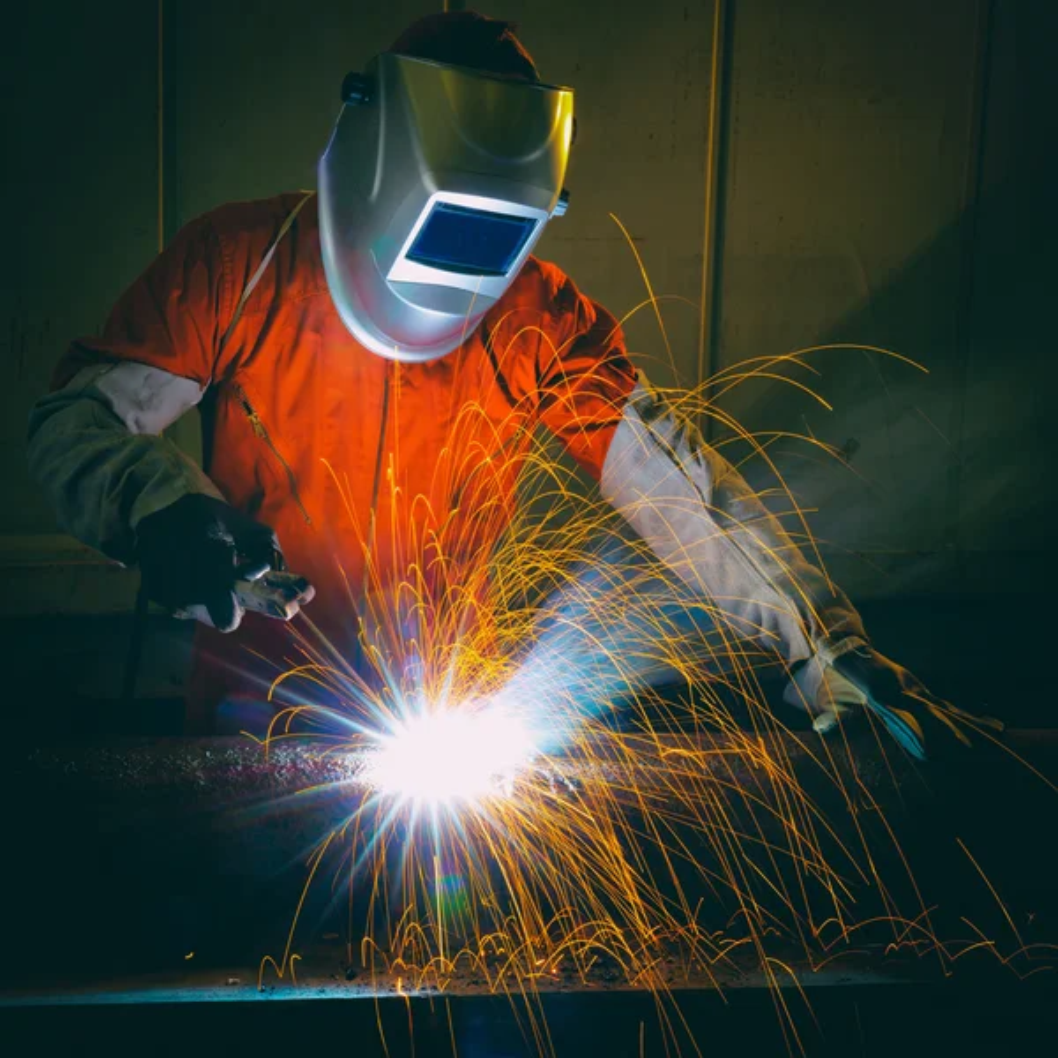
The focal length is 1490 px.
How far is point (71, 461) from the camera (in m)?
1.508
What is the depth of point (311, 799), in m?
1.392
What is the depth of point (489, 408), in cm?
178.5
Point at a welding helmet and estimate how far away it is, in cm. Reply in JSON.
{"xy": [436, 198], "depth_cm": 153.6}
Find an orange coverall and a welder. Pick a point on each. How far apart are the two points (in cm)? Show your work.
Orange coverall: pixel (355, 413), depth ≈ 172.5 cm
Welder: pixel (397, 387), depth ≈ 173.2 cm
Gap across the image ≈ 5.8 cm
Depth gap = 173.2 − 172.5 = 0.7 cm
Straight-line distance = √(gap across the image² + depth gap²) = √(5.8² + 0.7²) = 5.8 cm
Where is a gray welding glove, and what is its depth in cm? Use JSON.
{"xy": [882, 700], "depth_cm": 156.0}
